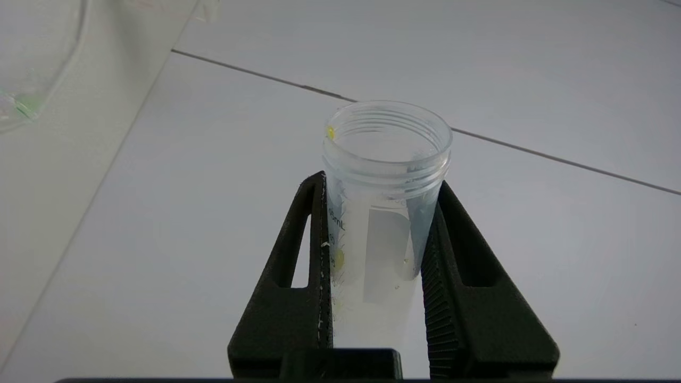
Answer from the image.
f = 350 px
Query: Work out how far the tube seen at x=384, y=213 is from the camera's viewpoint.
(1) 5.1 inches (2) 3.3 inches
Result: 1
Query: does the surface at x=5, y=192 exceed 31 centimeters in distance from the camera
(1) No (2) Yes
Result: 1
